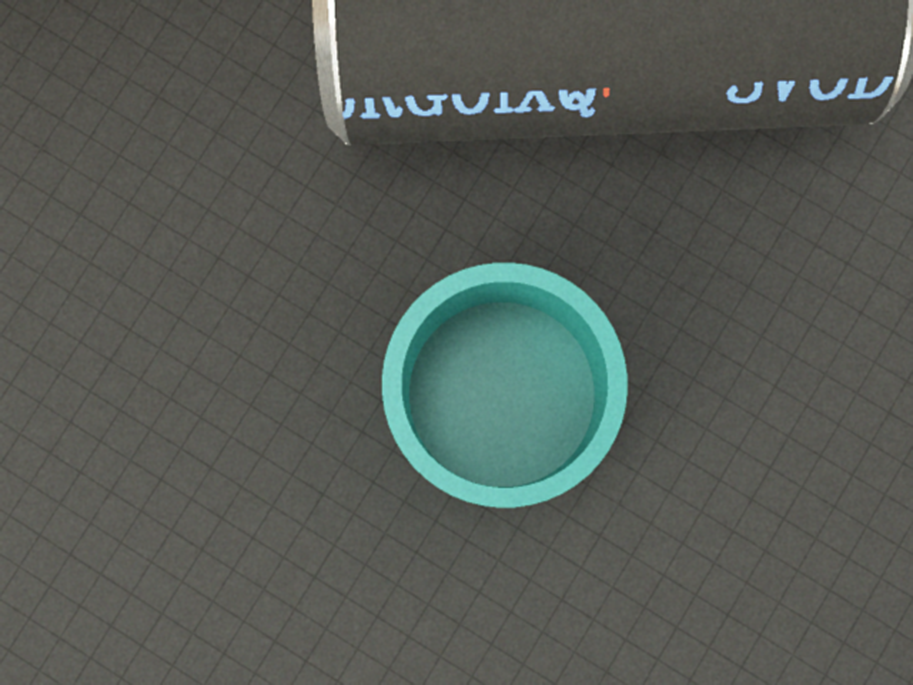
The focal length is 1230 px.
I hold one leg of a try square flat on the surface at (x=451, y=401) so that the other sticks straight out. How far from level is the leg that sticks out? around 90°
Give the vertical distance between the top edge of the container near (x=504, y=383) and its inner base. around 3.1cm
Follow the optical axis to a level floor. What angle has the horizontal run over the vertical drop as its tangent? around 7°
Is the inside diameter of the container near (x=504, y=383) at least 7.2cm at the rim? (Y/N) N
